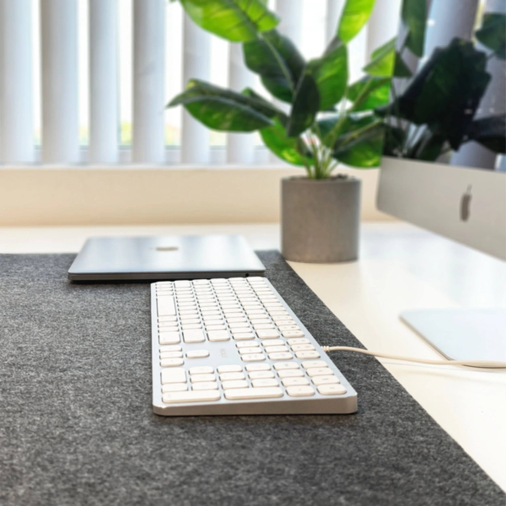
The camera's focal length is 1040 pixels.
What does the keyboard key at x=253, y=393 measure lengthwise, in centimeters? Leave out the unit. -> 3.7
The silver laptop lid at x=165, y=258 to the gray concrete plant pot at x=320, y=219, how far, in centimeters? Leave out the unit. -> 20.8
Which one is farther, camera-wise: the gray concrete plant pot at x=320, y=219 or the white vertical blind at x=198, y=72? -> white vertical blind
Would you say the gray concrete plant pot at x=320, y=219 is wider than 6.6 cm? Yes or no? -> Yes
